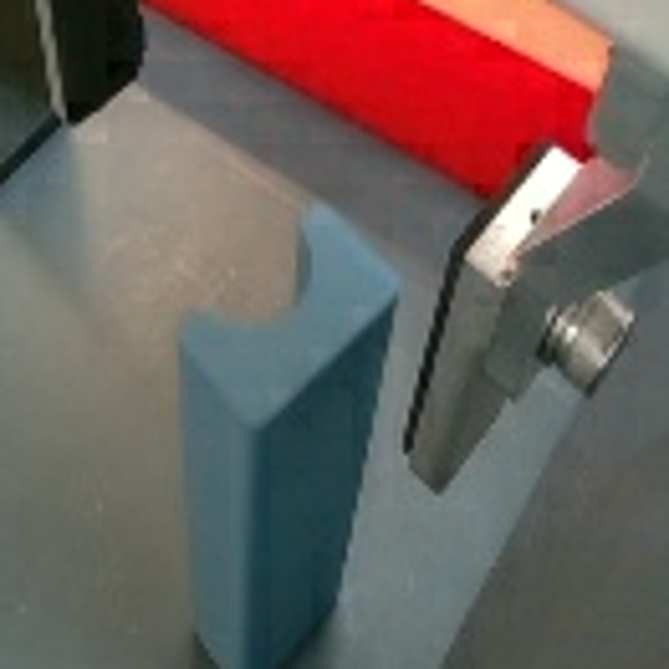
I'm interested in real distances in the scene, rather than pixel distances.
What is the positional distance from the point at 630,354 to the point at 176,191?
0.163 meters

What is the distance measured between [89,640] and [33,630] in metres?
0.016

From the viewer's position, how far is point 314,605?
0.690 ft

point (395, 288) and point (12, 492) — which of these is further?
point (12, 492)

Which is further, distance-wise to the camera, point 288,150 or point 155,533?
point 288,150

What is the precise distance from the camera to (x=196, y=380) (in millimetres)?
144

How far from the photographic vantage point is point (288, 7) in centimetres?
31.7

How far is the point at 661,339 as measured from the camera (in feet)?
0.851

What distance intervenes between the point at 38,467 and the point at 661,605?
0.566 feet

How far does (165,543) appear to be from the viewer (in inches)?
9.09

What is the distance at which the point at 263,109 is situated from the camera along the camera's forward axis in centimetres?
32.8

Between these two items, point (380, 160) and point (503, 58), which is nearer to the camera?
point (503, 58)

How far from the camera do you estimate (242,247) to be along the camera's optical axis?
0.290 meters

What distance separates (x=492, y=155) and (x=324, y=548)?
0.152 m

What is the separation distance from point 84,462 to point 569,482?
0.144 m

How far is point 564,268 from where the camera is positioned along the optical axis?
110 mm

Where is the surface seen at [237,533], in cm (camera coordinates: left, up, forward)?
(2.0, -3.1, 16.1)

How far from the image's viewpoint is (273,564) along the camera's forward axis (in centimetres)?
17.4

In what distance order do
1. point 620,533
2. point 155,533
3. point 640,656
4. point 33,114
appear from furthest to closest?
1. point 33,114
2. point 155,533
3. point 620,533
4. point 640,656

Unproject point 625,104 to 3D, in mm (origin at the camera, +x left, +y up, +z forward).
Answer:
(-32, 19, 97)

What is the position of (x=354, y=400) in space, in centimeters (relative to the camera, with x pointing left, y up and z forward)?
(-0.4, -1.0, 16.2)

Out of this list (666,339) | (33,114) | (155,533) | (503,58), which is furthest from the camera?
(33,114)

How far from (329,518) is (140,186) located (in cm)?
15.6
